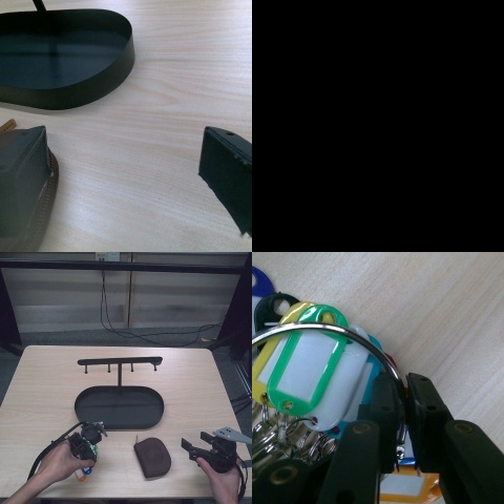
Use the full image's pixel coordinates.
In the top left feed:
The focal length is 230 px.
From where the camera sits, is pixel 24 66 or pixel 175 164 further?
pixel 24 66

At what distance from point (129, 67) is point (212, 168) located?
176 millimetres

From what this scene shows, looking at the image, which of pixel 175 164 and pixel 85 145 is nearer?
pixel 175 164

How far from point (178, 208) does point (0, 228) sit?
11.9 centimetres

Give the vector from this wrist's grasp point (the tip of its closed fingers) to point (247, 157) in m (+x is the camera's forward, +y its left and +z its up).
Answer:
(-0.038, -0.040, -0.004)

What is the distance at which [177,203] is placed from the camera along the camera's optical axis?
15.9cm

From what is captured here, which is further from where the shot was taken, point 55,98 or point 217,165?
point 55,98

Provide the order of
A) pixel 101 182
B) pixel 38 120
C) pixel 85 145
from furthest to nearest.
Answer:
pixel 38 120, pixel 85 145, pixel 101 182

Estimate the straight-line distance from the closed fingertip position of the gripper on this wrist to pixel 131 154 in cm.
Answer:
7.7

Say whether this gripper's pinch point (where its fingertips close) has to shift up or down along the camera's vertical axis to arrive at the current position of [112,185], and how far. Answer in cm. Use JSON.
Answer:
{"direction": "down", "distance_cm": 3.9}

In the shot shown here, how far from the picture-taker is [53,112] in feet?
0.756

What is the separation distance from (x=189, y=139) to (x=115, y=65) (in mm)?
99

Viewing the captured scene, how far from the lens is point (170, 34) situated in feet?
0.948

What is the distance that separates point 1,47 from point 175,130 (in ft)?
0.986

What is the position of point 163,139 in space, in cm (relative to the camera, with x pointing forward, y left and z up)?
(19.3, -3.0, -1.1)

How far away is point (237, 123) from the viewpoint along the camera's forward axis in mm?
193

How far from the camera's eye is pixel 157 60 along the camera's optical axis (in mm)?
259

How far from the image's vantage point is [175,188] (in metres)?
0.166

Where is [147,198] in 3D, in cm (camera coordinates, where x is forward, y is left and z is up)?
(16.3, -1.5, -5.2)

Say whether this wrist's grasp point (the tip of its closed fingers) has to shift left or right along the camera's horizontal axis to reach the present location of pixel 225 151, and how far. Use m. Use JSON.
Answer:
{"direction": "right", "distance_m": 0.037}

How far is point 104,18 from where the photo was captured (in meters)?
0.296

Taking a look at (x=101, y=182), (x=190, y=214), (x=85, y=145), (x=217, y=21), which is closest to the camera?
(x=190, y=214)

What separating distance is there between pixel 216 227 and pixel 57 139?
143 millimetres

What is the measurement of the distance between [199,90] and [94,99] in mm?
102

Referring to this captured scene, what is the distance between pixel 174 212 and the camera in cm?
15.5

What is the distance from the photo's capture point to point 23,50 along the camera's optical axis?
0.317 meters

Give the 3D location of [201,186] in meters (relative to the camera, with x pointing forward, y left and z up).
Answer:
(0.164, -0.052, -0.042)
